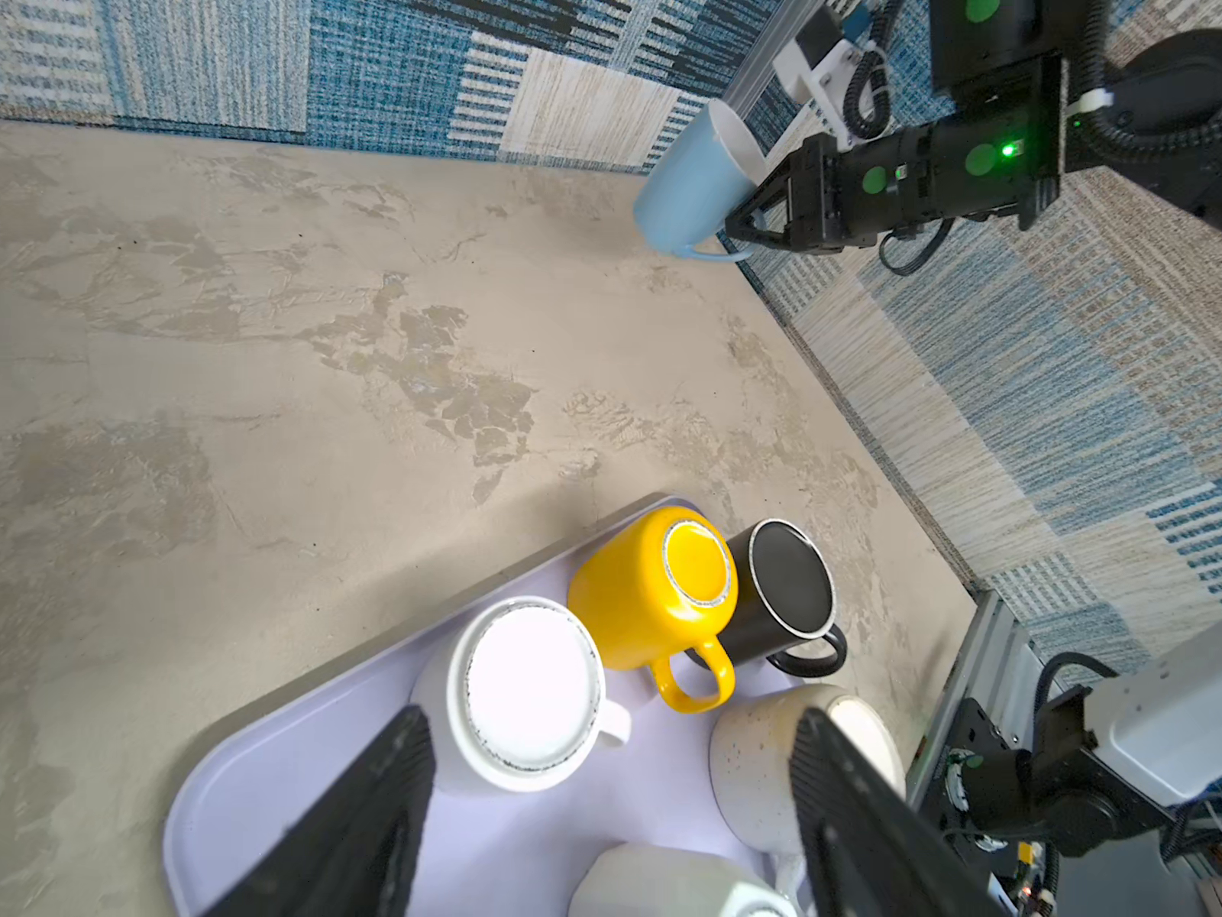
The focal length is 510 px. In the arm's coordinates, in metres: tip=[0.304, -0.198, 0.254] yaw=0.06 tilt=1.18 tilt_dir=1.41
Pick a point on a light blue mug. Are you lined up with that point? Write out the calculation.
Light blue mug: at (696, 187)
Spot straight below the gripper: (390, 826)
Offset right in the picture: about 0.107 m
Offset up in the picture: about 0.388 m
Picture right, in the arm's axes = (cos(yaw), sin(yaw)) = (cos(0.06), sin(0.06)) = (0.998, 0.060)
Picture up, in the arm's axes = (-sin(yaw), cos(yaw)) = (-0.060, 0.998)
Move = offset right * picture right + offset up * picture up = 0.107 * (0.998, 0.060) + 0.388 * (-0.060, 0.998) = (0.084, 0.394) m
Goal = tip + move = (0.304, -0.198) + (0.084, 0.394) = (0.388, 0.196) m
Distance to move = sqrt(0.084^2 + 0.394^2) = 0.403 m
Lined up (within 0.02 m)? 0.403 >= 0.02, so no
